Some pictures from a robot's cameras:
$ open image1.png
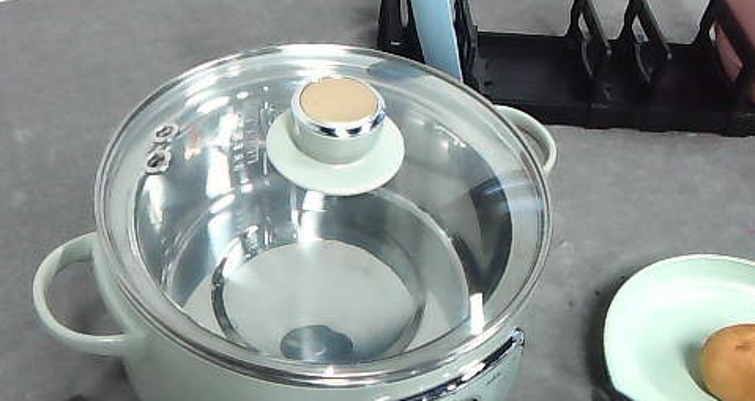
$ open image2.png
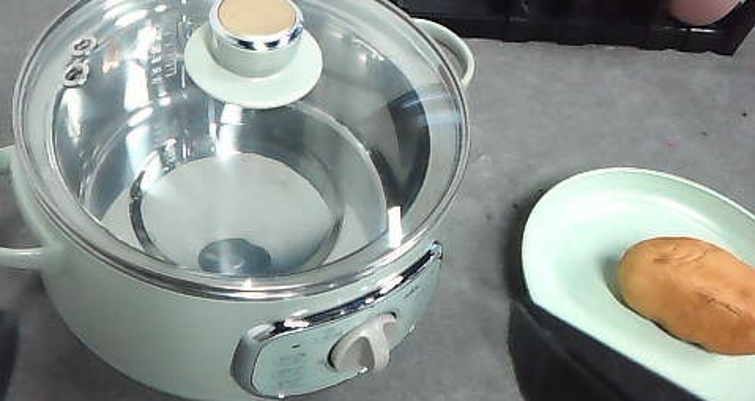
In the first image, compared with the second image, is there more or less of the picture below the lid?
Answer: less
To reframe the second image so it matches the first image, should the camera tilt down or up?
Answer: up
